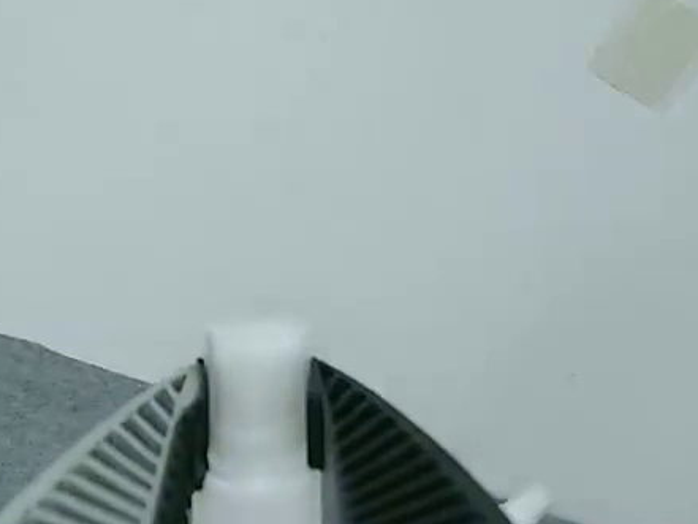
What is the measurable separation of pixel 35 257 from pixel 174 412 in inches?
18.22

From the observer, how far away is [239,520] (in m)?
0.14

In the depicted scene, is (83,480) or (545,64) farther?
(545,64)

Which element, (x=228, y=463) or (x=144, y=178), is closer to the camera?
(x=228, y=463)

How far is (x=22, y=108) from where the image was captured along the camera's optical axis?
1.545 ft

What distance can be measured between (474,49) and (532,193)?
0.351 feet

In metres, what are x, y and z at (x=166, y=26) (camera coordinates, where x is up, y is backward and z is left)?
(0.151, -0.455, 0.117)

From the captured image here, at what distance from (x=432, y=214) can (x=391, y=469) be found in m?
0.42

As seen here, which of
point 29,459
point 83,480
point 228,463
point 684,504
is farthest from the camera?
point 684,504

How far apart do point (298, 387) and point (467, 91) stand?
37.4cm

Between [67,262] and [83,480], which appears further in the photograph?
[67,262]

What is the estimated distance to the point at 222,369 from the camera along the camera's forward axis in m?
0.13

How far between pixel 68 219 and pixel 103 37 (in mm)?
134

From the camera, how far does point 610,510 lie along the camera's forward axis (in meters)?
0.64

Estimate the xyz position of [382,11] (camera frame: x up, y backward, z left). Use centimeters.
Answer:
(15.6, -45.3, -2.0)

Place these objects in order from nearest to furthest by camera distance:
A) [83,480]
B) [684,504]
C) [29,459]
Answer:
[83,480]
[29,459]
[684,504]

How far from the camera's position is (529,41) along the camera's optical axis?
46.1cm

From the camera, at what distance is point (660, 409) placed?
58.4 centimetres

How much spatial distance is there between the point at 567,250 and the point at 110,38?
1.131 feet

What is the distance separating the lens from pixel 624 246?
519mm

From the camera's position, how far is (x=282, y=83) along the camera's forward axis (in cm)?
47.1

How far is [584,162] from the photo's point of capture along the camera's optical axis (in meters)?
0.49

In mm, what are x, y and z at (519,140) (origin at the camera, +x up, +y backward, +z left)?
(81, -485, -113)
